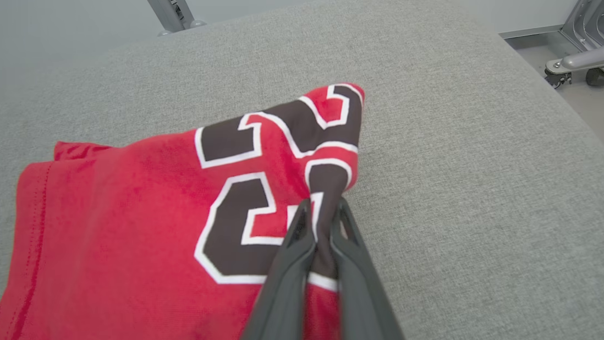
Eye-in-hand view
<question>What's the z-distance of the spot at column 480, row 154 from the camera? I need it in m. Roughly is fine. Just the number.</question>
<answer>0.18</answer>
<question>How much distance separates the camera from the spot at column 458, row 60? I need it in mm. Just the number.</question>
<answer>239</answer>
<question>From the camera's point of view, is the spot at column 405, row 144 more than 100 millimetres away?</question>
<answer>yes</answer>
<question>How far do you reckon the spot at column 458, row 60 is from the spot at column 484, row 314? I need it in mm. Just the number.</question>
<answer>211</answer>
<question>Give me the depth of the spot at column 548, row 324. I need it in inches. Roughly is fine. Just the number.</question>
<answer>5</answer>
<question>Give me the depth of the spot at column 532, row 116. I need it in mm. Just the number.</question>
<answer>197</answer>
